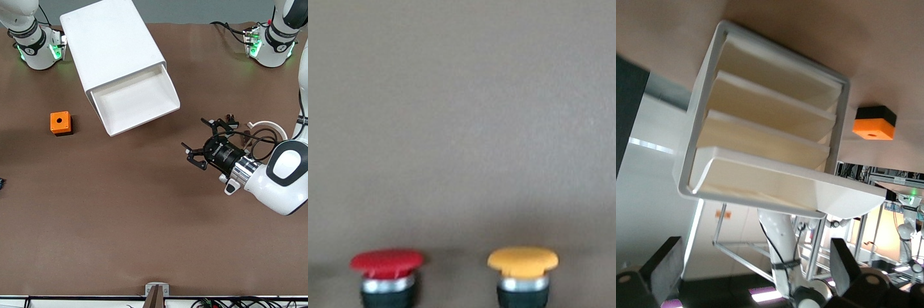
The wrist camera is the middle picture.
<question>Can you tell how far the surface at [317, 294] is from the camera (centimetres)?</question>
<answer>The depth is 32 cm.</answer>
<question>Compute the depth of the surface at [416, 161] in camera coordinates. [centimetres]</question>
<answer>31 cm.</answer>
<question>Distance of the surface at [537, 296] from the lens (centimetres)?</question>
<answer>I'd estimate 27 cm.</answer>
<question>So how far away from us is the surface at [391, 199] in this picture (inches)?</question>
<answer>12 in, roughly.</answer>
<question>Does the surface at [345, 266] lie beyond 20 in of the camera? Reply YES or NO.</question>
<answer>NO</answer>
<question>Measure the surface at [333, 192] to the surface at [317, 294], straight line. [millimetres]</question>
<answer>That's roughly 63 mm.</answer>
